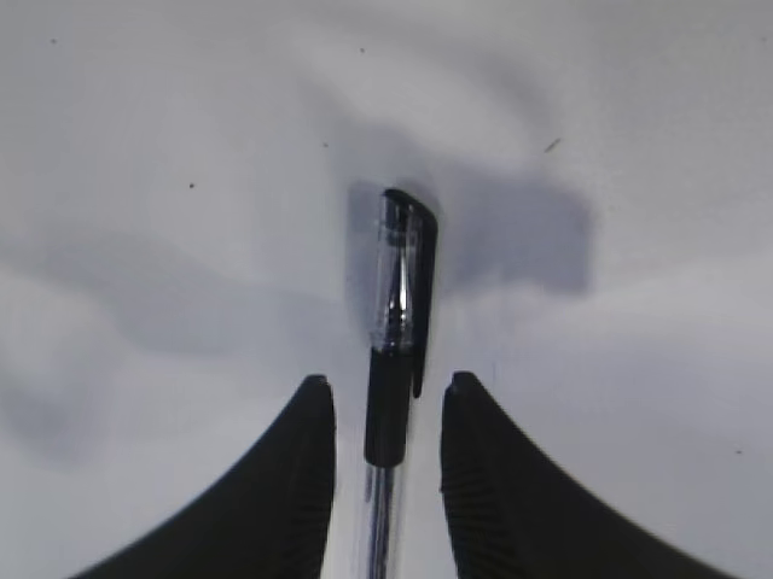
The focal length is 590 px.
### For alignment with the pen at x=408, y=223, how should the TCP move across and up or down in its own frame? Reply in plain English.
You'd move 6 millimeters right and 29 millimeters up.

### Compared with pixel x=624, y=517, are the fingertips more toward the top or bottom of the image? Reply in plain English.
The fingertips are nearer the top of the image than pixel x=624, y=517.

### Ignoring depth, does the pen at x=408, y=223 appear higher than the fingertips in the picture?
Yes.

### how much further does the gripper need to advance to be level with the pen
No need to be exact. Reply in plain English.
21 millimeters ahead.

